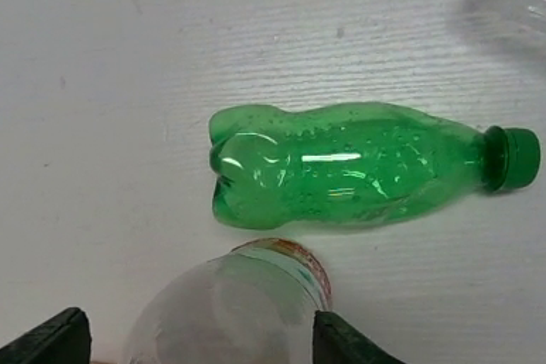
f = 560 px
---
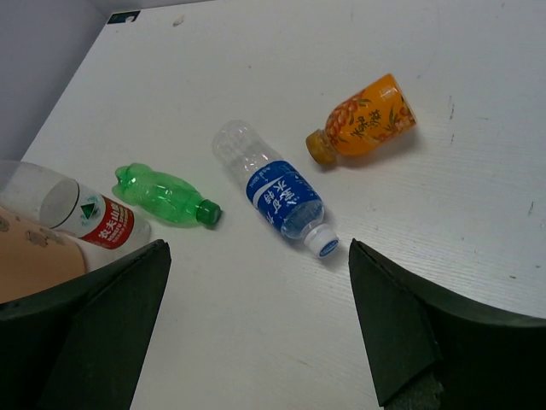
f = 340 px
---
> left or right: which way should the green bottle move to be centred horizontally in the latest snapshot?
Right
